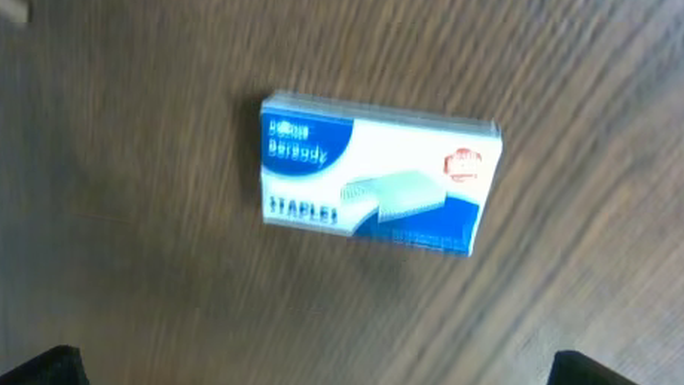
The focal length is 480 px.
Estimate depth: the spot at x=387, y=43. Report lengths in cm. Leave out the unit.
10.9
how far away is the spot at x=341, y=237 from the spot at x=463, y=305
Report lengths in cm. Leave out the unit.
4.1
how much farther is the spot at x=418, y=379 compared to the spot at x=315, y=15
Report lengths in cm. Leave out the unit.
5.3
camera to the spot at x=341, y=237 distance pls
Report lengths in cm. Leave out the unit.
13.7
